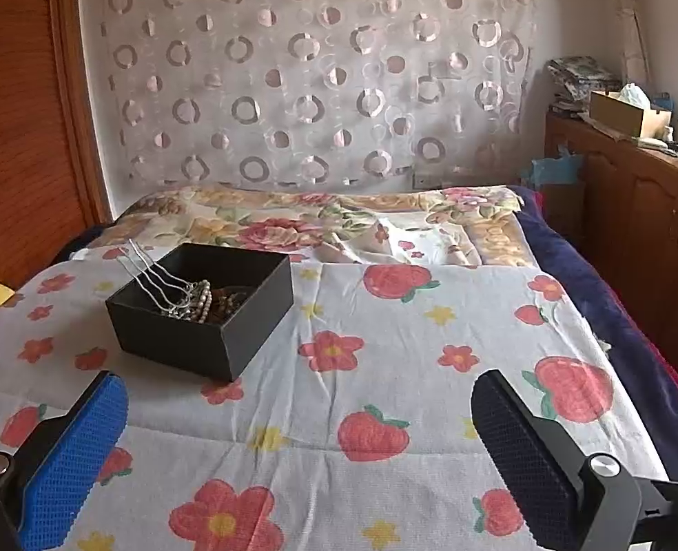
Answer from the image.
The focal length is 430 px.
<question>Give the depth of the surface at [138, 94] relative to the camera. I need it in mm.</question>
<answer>1957mm</answer>
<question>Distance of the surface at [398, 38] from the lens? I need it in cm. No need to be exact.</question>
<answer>184cm</answer>
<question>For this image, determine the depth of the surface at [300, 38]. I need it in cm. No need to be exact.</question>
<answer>185cm</answer>
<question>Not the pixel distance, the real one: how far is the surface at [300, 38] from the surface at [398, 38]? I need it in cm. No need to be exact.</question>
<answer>49cm</answer>
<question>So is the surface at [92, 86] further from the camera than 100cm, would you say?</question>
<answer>Yes</answer>
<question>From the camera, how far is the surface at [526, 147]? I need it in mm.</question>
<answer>2061mm</answer>
